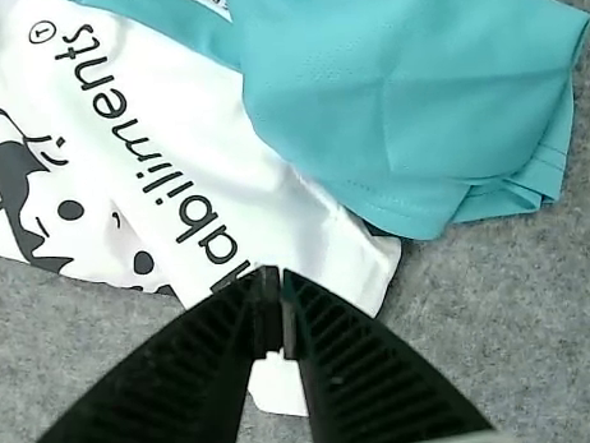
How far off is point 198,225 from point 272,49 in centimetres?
7.2

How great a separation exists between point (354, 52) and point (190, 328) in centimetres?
11.7

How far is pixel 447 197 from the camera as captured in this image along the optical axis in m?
0.230

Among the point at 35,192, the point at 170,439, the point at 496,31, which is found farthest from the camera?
the point at 35,192

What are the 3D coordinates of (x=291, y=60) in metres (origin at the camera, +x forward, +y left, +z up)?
(0.189, 0.001, 0.053)

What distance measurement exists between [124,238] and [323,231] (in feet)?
0.269

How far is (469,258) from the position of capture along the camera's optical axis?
26.2cm

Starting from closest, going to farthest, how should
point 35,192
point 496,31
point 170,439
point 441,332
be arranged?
point 170,439 < point 496,31 < point 35,192 < point 441,332

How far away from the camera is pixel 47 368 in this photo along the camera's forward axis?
29.9cm

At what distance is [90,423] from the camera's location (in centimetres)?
8.4

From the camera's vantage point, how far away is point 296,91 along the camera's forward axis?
190mm

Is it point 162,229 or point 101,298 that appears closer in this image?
point 162,229

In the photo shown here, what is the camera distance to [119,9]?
0.220 metres

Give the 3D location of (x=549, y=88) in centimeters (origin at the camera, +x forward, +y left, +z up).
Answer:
(20.0, -8.9, 4.6)

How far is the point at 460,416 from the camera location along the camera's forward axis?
85 mm

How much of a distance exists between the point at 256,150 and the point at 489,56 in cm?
9.7

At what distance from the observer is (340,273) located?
0.241 metres

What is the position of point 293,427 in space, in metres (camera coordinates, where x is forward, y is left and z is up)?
(0.289, 0.001, -0.100)

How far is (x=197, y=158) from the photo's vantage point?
0.232 m

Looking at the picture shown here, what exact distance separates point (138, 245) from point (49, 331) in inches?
3.51

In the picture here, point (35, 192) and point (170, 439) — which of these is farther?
point (35, 192)

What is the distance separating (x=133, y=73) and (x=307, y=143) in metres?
0.079

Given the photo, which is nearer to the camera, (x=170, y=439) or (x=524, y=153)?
(x=170, y=439)
